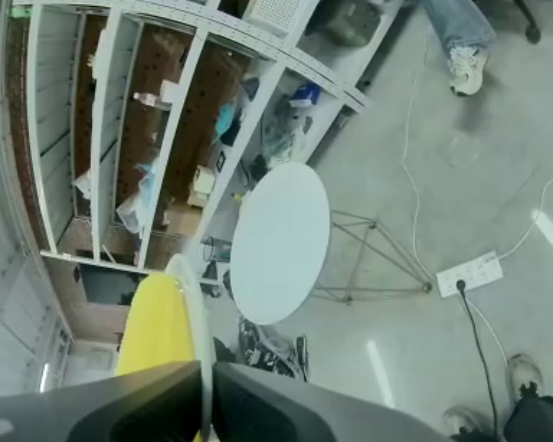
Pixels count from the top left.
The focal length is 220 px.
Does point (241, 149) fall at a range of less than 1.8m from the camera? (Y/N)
Y
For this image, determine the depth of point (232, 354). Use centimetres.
Roughly 156.7cm.
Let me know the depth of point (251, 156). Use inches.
Depth: 73.1in.
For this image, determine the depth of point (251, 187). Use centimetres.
184.2cm, roughly.
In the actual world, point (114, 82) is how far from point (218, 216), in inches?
approx 58.1in
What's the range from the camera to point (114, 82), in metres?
It's roughly 1.013m from the lens.
